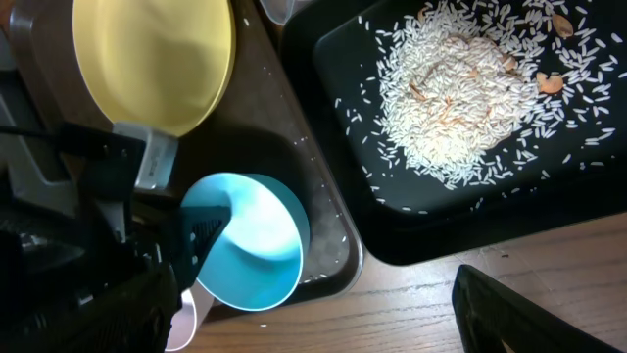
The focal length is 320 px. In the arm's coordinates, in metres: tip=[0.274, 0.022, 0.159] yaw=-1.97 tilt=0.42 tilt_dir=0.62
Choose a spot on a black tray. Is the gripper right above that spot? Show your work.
Black tray: at (327, 44)
Going straight down, the gripper lands at: (389, 177)
Offset right in the image ≈ -0.052 m
Offset up in the image ≈ 0.101 m
Image right, in the arm's axes = (cos(yaw), sin(yaw)) = (cos(-1.97), sin(-1.97)) = (-0.389, -0.921)
Image up, in the arm's axes = (-sin(yaw), cos(yaw)) = (0.921, -0.389)
Move = offset right × image right + offset up × image up = -0.052 × (-0.389, -0.921) + 0.101 × (0.921, -0.389) = (0.113, 0.009) m
Goal = tip + move = (0.274, 0.022) + (0.113, 0.009) = (0.387, 0.031) m
Distance to move = √(0.113² + 0.009²) = 0.113 m
Lined up (within 0.02 m)? 0.113 ≥ 0.02, so no
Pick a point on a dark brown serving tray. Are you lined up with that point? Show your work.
Dark brown serving tray: at (253, 137)
Going straight down, the gripper lands at: (389, 177)
Offset right in the image ≈ -0.122 m
Offset up in the image ≈ 0.026 m
Image right, in the arm's axes = (cos(yaw), sin(yaw)) = (cos(-1.97), sin(-1.97)) = (-0.389, -0.921)
Image up, in the arm's axes = (-sin(yaw), cos(yaw)) = (0.921, -0.389)
Move = offset right × image right + offset up × image up = -0.122 × (-0.389, -0.921) + 0.026 × (0.921, -0.389) = (0.071, 0.102) m
Goal = tip + move = (0.274, 0.022) + (0.071, 0.102) = (0.345, 0.124) m
Distance to move = √(0.071² + 0.102²) = 0.124 m
Lined up (within 0.02 m)? 0.124 ≥ 0.02, so no
